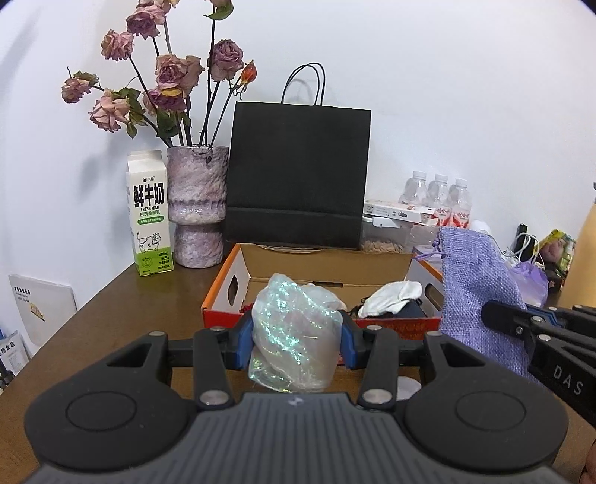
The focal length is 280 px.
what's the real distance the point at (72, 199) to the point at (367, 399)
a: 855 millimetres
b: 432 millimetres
a

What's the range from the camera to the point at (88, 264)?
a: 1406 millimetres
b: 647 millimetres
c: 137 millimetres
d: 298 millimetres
b

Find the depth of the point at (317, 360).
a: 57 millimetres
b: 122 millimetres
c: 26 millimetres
b

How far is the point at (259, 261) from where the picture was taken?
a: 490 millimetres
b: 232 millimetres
a

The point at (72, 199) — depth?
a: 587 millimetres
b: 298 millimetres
a

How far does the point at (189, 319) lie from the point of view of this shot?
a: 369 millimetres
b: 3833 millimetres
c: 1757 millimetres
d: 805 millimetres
a

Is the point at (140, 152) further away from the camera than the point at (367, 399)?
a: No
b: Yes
b

